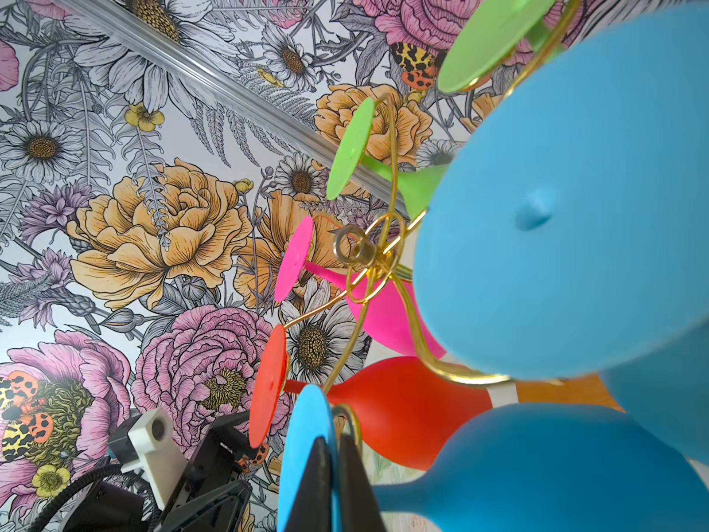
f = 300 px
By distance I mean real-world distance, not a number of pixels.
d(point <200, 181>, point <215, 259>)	16.7 centimeters.
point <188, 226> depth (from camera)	64.1 centimeters.
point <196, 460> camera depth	30.5 centimeters.
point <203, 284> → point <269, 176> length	28.7 centimeters.
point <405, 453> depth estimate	20.9 centimeters.
